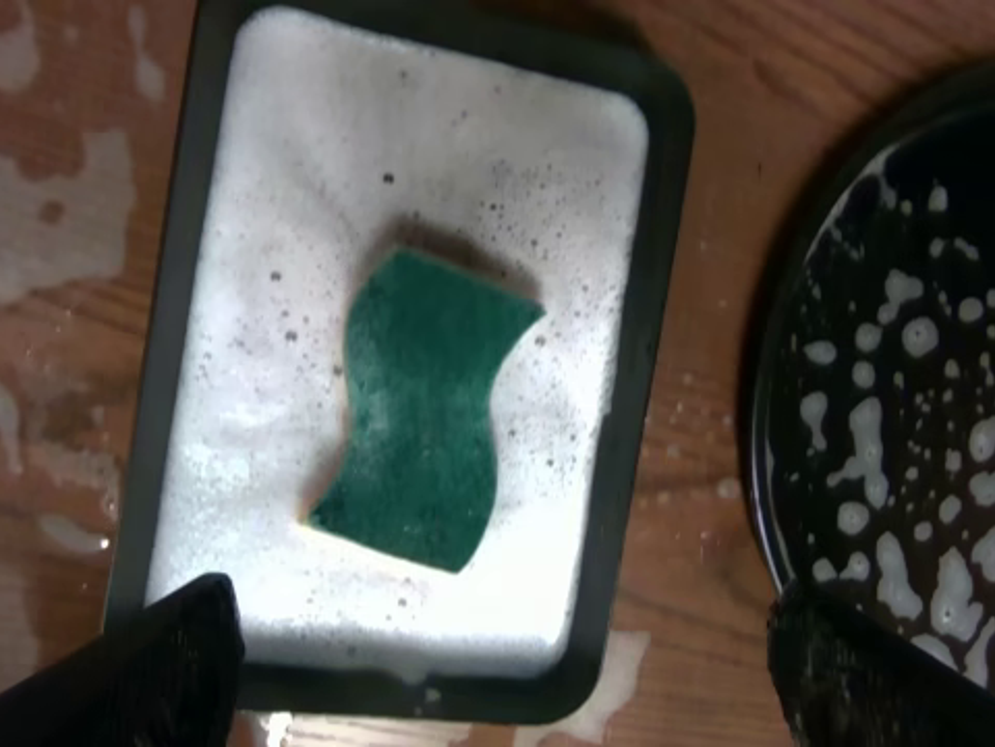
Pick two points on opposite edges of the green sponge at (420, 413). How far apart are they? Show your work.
True size ≈ 11.2 cm
Edge pixels: (385, 553), (456, 271)
Apparent size = sqrt((456 - 385)^2 + (553 - 271)^2) = 291 px
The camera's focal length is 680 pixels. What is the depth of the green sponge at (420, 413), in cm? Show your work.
Depth = focal length * true size / apparent size = 680 * 11.2 / 291 = 26.2 cm
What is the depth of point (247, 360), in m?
0.26
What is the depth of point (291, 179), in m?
0.26
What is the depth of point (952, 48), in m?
0.34
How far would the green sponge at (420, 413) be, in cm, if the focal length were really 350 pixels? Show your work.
Depth = focal length * true size / apparent size = 350 * 11.2 / 291 = 13.5 cm
